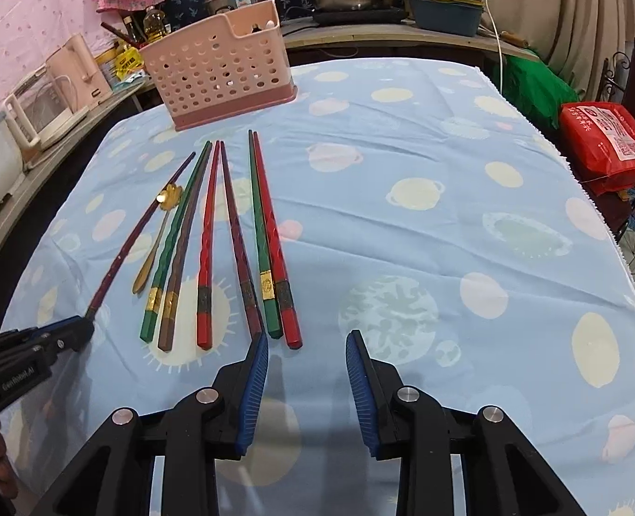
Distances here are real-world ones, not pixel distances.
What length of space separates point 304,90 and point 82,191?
0.368 m

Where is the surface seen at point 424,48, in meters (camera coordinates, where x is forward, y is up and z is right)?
(0.579, 0.559, 0.287)

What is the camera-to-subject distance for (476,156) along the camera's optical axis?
212mm

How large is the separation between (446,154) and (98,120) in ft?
2.239

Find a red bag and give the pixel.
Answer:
(607, 139)

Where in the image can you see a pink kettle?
(69, 82)

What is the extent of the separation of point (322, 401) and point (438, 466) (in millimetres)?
81

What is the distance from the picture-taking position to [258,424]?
11.9cm

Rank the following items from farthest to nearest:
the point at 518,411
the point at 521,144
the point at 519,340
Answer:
the point at 521,144, the point at 519,340, the point at 518,411

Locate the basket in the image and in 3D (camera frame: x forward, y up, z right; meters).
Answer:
(217,74), at (0.296, 0.235, -0.124)

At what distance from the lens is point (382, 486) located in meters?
0.094

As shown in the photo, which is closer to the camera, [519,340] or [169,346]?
[519,340]

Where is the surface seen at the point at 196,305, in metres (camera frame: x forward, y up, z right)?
(0.168, -0.029, -0.075)

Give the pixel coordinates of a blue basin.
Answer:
[445,4]

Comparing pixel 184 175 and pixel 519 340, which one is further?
pixel 184 175

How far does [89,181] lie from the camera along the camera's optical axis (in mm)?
348

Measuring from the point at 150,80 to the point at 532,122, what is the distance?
113.6 centimetres

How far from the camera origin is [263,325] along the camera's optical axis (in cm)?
15.3

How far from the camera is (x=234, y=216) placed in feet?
0.684

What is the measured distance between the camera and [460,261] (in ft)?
0.509

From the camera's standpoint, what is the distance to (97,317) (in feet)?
0.575
